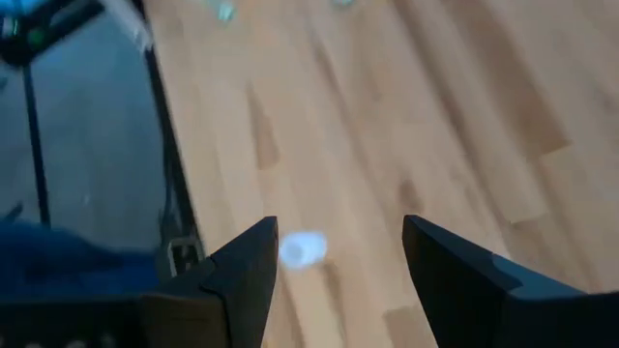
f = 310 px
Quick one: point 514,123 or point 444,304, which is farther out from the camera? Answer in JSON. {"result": "point 514,123"}
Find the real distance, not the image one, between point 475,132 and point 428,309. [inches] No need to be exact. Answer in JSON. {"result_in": 10}
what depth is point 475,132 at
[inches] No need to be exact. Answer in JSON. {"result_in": 12}
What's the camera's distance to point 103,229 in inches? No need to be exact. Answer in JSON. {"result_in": 55}
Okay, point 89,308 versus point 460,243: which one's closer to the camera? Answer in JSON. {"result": "point 89,308"}
